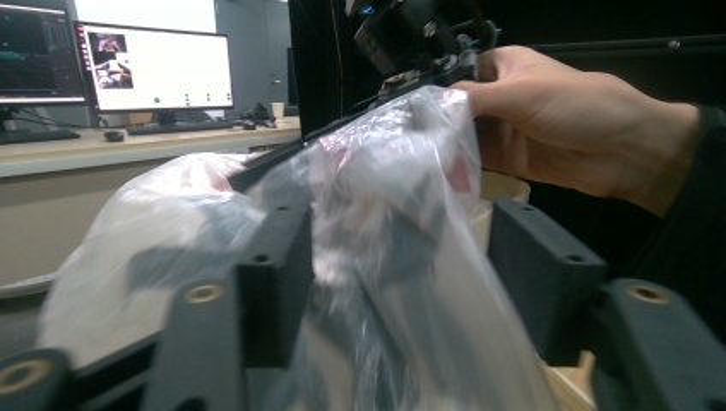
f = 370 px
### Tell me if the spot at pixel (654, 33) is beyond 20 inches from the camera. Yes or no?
yes

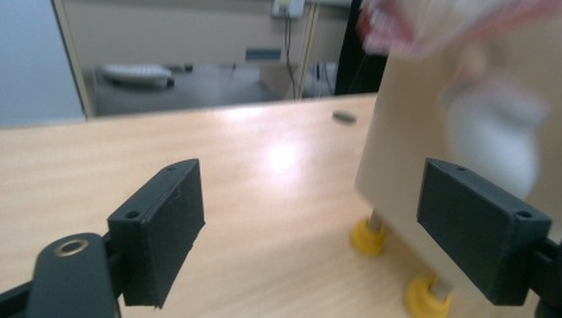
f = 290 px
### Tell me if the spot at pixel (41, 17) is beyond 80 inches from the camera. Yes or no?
no

